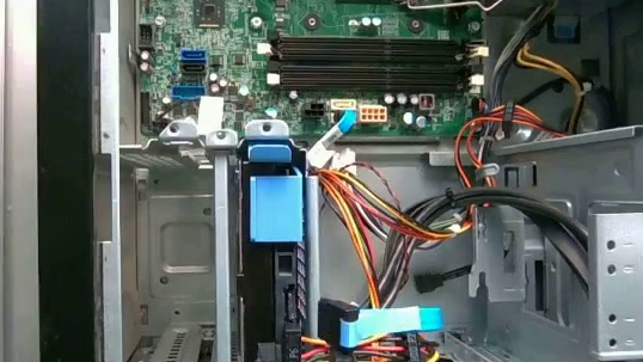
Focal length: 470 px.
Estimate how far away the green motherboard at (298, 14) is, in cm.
33.8
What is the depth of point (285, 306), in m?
0.193
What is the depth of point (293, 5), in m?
0.335
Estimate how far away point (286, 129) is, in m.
0.188
